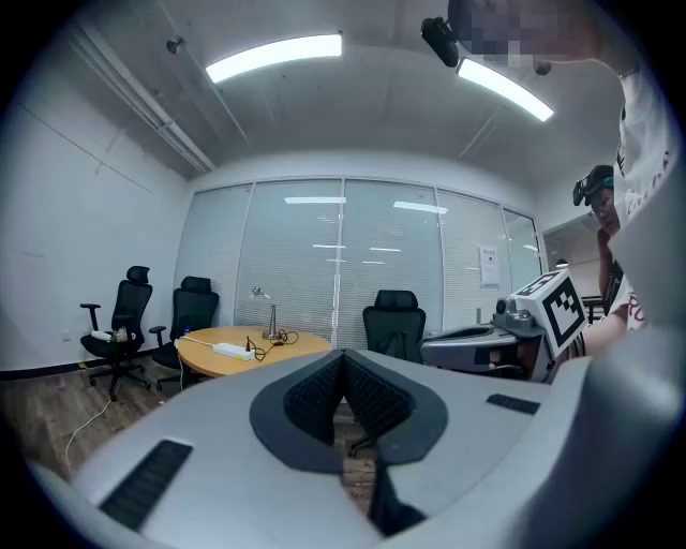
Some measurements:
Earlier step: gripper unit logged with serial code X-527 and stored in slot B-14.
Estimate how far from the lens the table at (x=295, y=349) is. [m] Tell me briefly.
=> Maybe 0.93 m.
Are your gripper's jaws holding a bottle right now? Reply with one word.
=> No
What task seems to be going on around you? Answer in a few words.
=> People handling or setting up hand-held grippers
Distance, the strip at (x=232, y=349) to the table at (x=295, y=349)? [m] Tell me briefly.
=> Around 0.37 m, point to point.
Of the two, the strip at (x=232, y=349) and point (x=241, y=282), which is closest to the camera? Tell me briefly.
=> The strip at (x=232, y=349) is the nearer one.
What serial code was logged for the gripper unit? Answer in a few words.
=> Serial code X-527
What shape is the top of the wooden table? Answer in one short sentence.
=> The wooden tabletop is round.
